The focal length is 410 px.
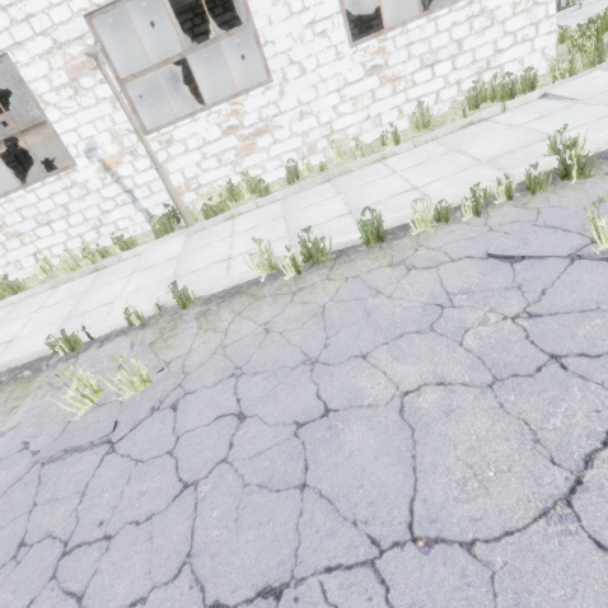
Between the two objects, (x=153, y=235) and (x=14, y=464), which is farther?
(x=153, y=235)

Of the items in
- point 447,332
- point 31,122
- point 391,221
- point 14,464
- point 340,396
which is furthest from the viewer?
point 31,122

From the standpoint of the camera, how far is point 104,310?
20.9 feet

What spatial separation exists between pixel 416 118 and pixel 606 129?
3.61m

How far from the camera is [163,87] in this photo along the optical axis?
16.5 metres

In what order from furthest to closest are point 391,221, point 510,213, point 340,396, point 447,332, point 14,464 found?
point 391,221 → point 510,213 → point 14,464 → point 447,332 → point 340,396

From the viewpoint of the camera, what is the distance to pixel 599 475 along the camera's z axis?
208 centimetres

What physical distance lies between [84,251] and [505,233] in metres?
8.24

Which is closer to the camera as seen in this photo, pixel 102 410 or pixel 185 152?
pixel 102 410

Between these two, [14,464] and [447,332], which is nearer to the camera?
[447,332]

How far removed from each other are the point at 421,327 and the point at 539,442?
4.53 ft

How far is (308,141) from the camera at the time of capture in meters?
9.19

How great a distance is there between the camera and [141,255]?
8048 millimetres

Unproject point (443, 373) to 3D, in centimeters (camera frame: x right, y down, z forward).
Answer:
(103, 52, 301)

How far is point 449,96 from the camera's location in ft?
29.8

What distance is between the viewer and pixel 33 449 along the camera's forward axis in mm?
3786

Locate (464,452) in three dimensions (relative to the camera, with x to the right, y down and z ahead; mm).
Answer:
(971, 903, 2425)

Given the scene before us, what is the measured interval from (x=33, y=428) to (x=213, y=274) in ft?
10.0

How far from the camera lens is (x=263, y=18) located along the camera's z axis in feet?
26.5

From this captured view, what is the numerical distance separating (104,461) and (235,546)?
5.53 ft

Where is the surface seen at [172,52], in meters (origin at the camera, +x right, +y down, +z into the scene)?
(-4.98, -9.36, 16.00)

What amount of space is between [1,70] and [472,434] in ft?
49.7

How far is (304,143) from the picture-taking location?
30.2ft
